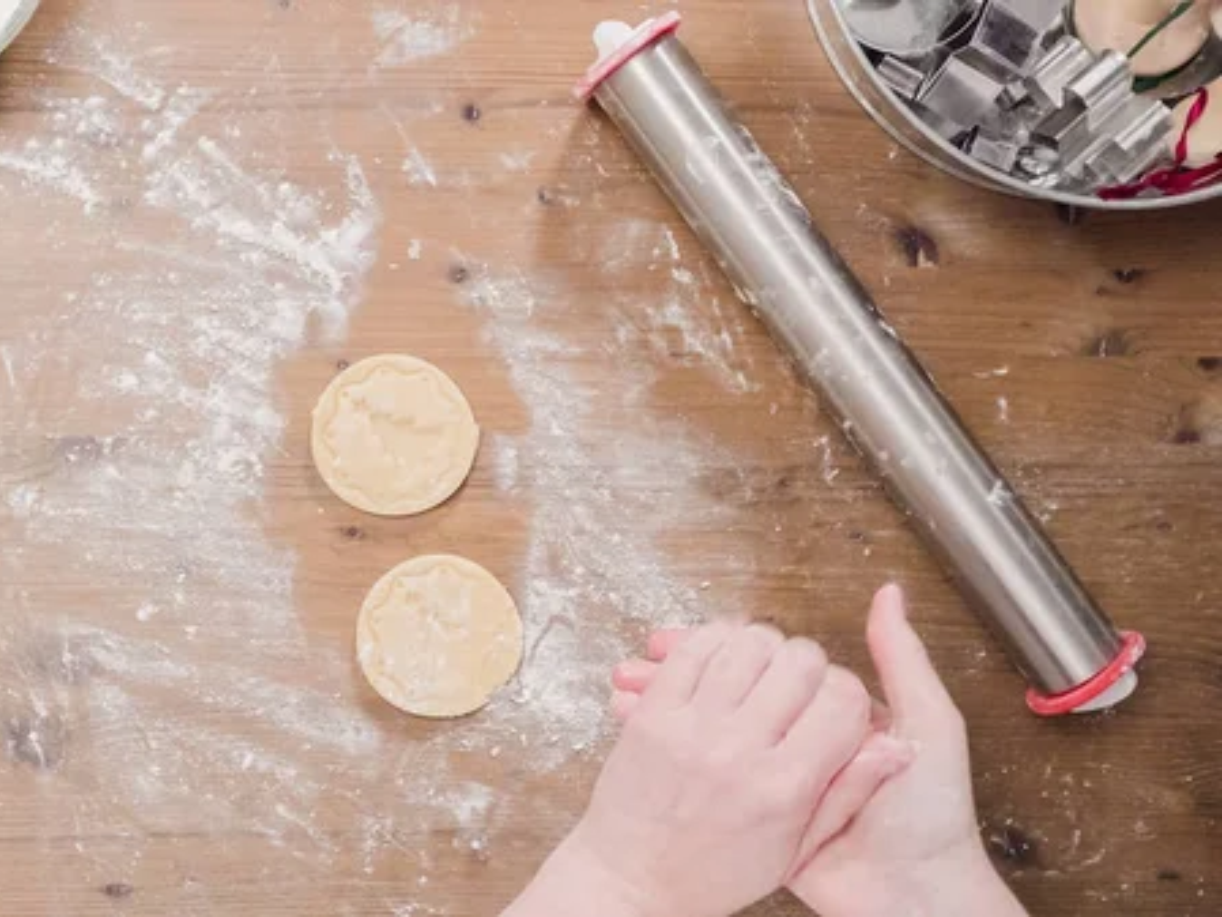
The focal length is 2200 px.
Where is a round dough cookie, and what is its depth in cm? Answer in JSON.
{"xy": [393, 436], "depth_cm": 110.7}
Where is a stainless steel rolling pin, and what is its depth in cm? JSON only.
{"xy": [861, 368], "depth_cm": 107.9}
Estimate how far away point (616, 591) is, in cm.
111.2
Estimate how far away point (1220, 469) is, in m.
1.124
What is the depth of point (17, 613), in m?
1.105
